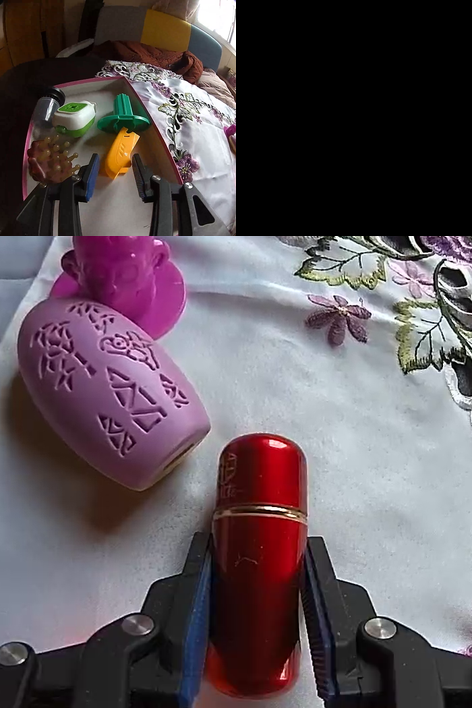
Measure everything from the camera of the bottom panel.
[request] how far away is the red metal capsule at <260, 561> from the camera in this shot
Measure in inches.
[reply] Around 4.0 inches.
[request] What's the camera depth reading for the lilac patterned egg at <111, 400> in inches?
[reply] 4.3 inches, roughly.
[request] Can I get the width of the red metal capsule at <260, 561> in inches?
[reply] Maybe 0.9 inches.
